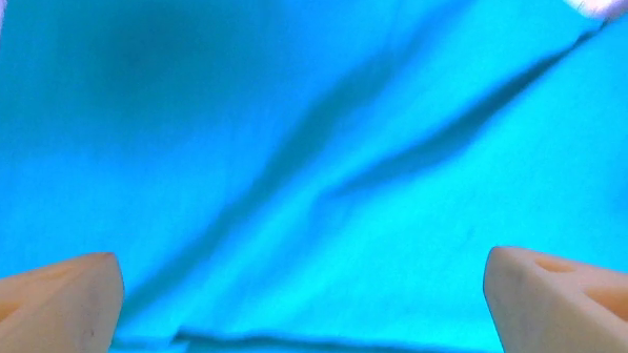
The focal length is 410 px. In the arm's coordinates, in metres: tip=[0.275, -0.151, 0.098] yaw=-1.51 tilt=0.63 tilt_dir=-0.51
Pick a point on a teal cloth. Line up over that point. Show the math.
Teal cloth: pixel (268, 91)
Where the gripper would land: (228, 215)
Error right in the image ≈ 0.018 m
Error up in the image ≈ 0.052 m
Image right, in the arm's axes = (cos(yaw), sin(yaw)) = (cos(-1.51), sin(-1.51)) = (0.061, -0.998)
Image up, in the arm's axes = (-sin(yaw), cos(yaw)) = (0.998, 0.061)
Move = error right × image right + error up × image up = 0.018 × (0.061, -0.998) + 0.052 × (0.998, 0.061) = (0.053, -0.015) m
Goal = tip + move = (0.275, -0.151) + (0.053, -0.015) = (0.328, -0.166) m
Distance to move = √(0.053² + (-0.015)²) = 0.055 m
Lined up already (within 0.02 m)? 0.055 ≥ 0.02, so no
